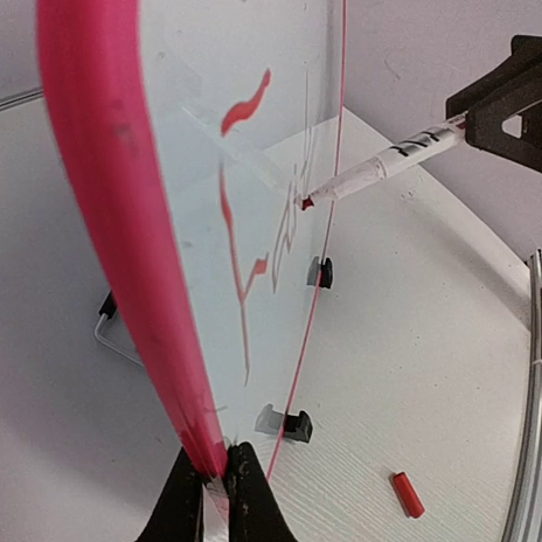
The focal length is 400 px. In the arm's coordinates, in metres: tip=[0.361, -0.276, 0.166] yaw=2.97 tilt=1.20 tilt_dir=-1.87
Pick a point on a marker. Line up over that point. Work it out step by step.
Marker: pixel (444, 136)
Spot straight below the gripper: (138, 506)
Gap right in the picture ≈ 0.066 m
Gap up in the picture ≈ 0.093 m
Picture right, in the arm's axes = (cos(yaw), sin(yaw)) = (cos(2.97), sin(2.97)) = (-0.985, 0.171)
Picture up, in the arm's axes = (-sin(yaw), cos(yaw)) = (-0.171, -0.985)
Move = gap right × picture right + gap up × picture up = 0.066 × (-0.985, 0.171) + 0.093 × (-0.171, -0.985) = (-0.081, -0.080) m
Goal = tip + move = (0.361, -0.276) + (-0.081, -0.080) = (0.280, -0.356) m
Distance to move = √((-0.081)² + (-0.080)²) = 0.114 m
Lined up to begin with (within 0.02 m)? 0.114 ≥ 0.02, so no
